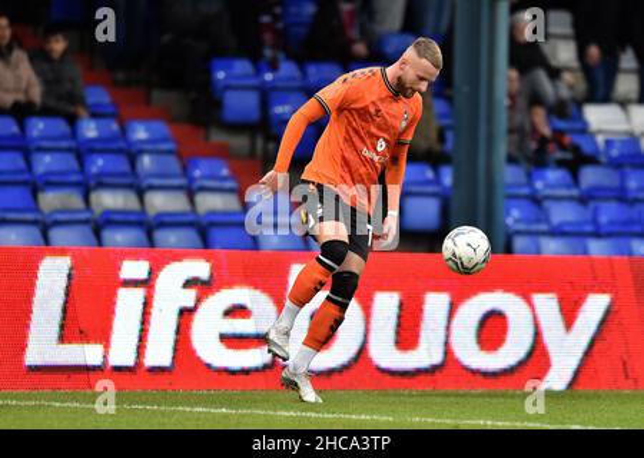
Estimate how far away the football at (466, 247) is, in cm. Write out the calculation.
Opposite edges: (441, 250), (491, 250)
Actual size ≈ 30.1 cm
Apparent size = 491 - 441 = 50 px
Focal length ≈ 1740 px
Depth = focal length × actual size / apparent size = 1740 × 30.1 / 50 = 1047.5 cm
